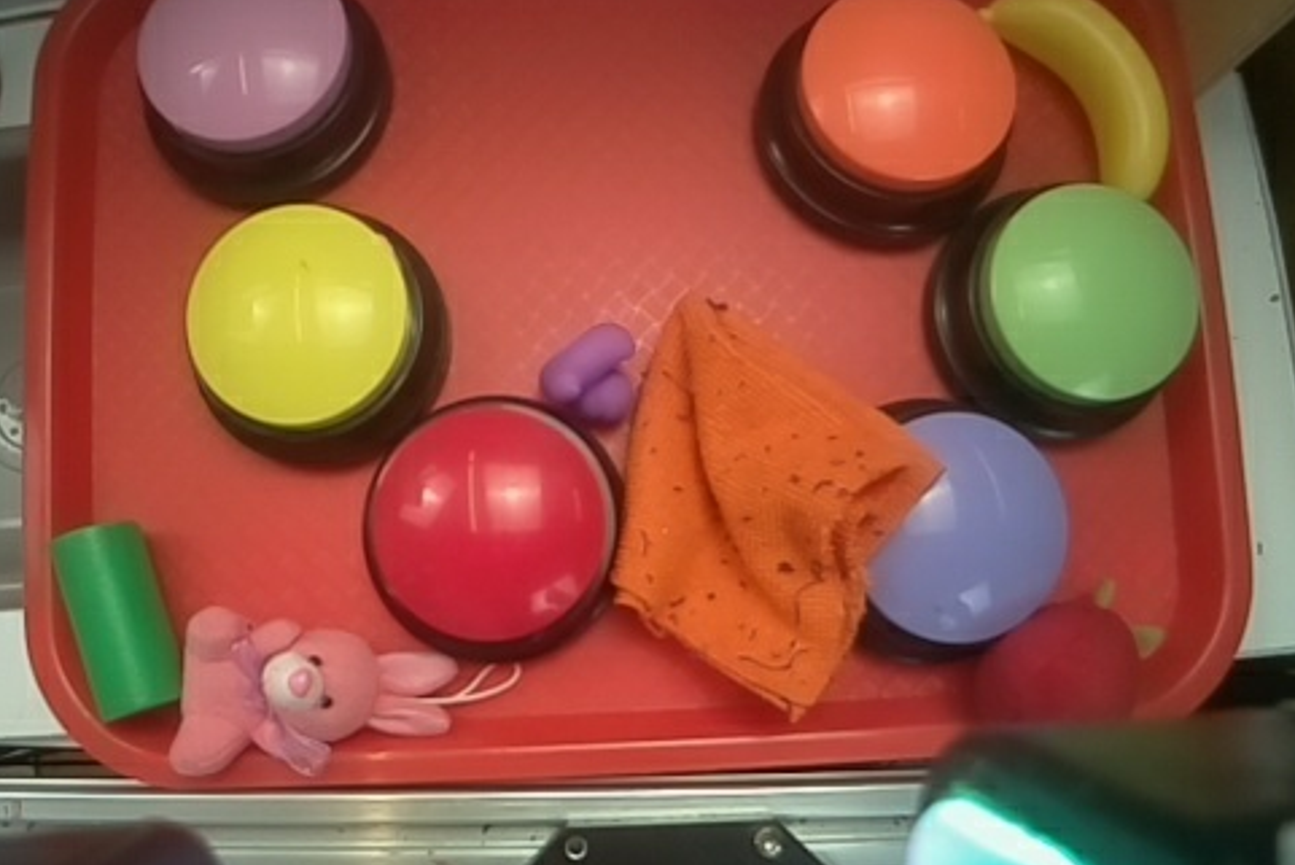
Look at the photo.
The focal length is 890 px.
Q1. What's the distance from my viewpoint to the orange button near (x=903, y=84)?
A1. 26.6 cm

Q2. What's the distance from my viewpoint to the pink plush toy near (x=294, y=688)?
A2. 26.6 cm

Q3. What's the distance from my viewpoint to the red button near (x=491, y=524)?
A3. 26.5 cm

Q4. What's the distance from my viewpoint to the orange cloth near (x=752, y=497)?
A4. 25.7 cm

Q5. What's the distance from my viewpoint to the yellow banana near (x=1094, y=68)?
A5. 28.2 cm

